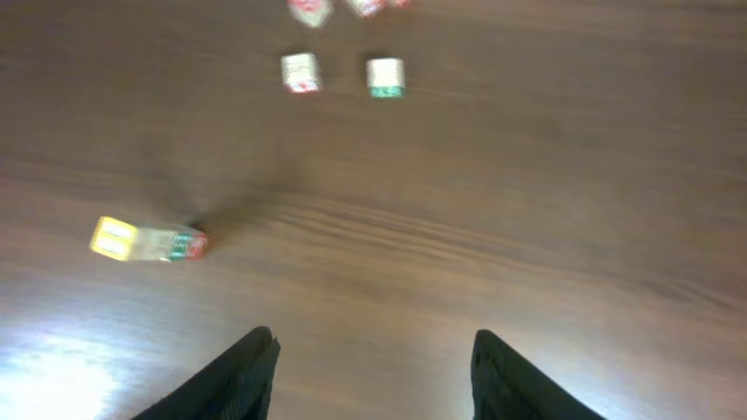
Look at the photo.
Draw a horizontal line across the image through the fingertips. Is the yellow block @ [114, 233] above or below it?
In the image, the yellow block @ [114, 233] is above the fingertips.
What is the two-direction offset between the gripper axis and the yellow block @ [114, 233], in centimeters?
It's 21.4 centimeters left and 7.8 centimeters down in the gripper's frame.
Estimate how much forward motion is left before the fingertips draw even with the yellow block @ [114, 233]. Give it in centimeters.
It's 20.3 centimeters.
